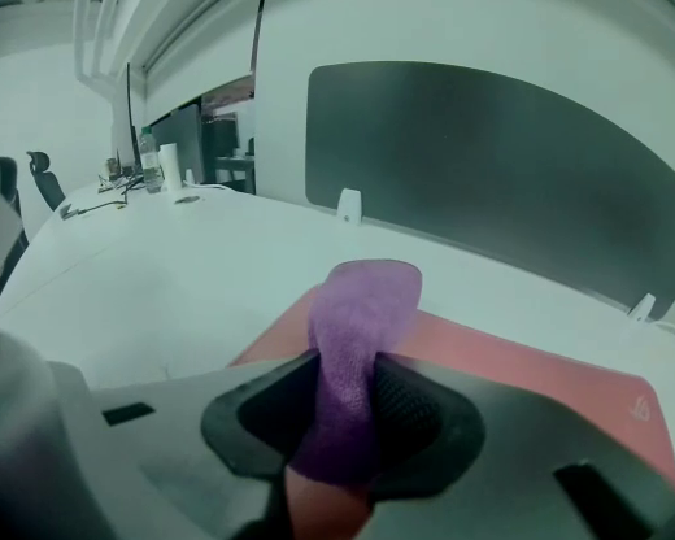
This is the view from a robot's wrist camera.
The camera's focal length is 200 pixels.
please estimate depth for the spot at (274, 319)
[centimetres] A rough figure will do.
It's 16 cm away.
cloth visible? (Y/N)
Y.
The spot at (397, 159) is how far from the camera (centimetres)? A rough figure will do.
Estimated at 24 cm.
